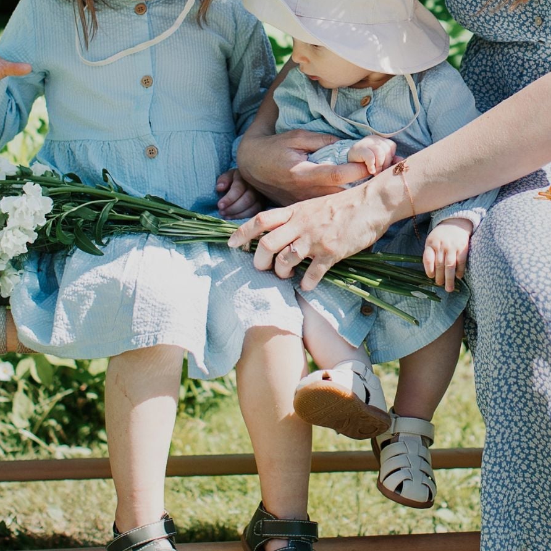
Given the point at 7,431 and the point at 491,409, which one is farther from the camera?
the point at 7,431

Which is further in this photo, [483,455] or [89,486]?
[89,486]

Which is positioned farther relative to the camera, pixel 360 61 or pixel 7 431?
pixel 7 431

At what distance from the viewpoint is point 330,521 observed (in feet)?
9.13

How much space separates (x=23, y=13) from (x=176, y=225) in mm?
518

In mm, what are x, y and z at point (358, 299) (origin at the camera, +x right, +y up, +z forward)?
(124, -36, 2118)

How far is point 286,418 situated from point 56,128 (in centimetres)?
69

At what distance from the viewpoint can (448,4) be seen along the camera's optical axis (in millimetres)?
2313

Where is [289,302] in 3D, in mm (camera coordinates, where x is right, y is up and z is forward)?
(21, -39, 2064)

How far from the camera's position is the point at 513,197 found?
2.03 metres

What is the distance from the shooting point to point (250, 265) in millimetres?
2096

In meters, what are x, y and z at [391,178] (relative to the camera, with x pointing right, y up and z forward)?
(0.17, 0.14, 2.07)

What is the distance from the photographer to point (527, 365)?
1.88m

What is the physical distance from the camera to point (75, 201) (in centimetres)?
220

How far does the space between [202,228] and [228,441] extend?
1.07 m

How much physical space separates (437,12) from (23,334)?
1.67m

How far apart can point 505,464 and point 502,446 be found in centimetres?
3

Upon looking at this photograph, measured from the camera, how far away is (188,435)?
10.2 feet

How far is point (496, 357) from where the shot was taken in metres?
1.91

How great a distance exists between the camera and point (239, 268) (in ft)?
6.86

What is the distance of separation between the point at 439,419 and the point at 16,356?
0.93 meters

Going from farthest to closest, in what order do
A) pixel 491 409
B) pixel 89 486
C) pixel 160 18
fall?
1. pixel 89 486
2. pixel 160 18
3. pixel 491 409

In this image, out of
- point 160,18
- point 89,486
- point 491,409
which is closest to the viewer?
point 491,409
